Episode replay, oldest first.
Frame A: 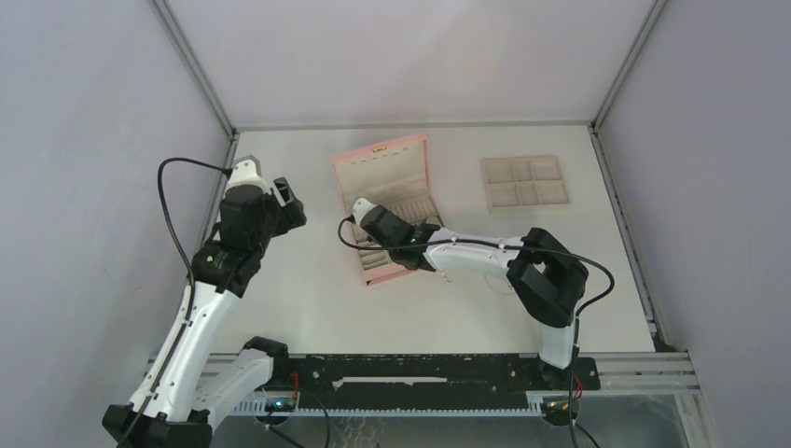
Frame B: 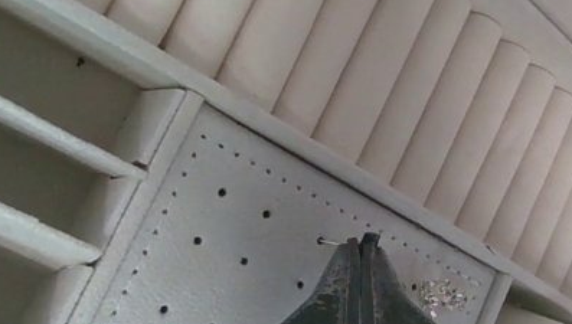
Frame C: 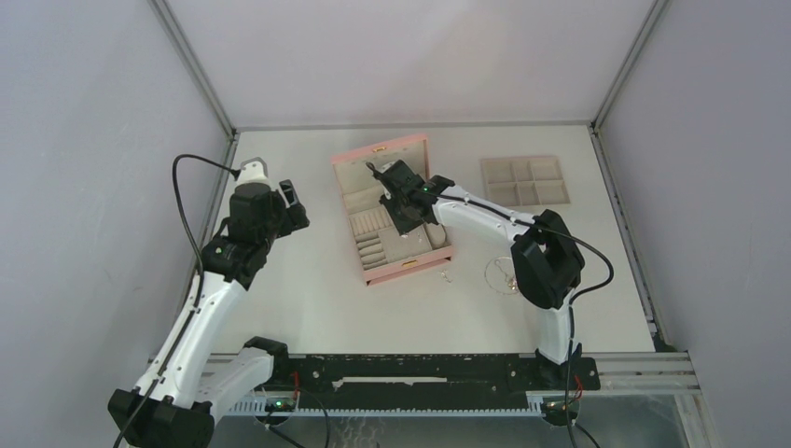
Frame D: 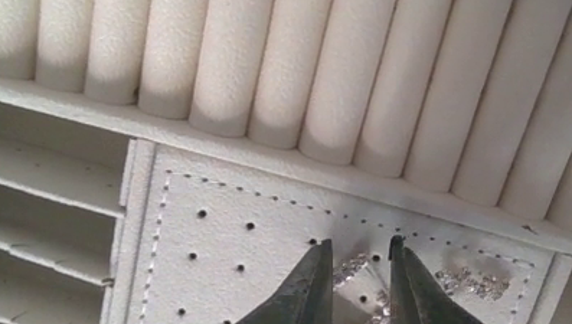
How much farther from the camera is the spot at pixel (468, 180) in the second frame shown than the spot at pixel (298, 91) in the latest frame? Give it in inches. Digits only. 1.0
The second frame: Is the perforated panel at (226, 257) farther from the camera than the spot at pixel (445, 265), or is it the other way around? spot at pixel (445, 265)
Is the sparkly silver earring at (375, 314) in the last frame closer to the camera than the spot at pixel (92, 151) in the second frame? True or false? false
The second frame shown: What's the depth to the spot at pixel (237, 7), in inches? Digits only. 5.7
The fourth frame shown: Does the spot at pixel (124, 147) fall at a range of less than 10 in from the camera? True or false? true
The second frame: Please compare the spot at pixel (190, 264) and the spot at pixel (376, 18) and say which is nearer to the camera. spot at pixel (190, 264)
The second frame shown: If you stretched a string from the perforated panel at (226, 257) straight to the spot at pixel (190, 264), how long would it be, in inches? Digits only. 0.3
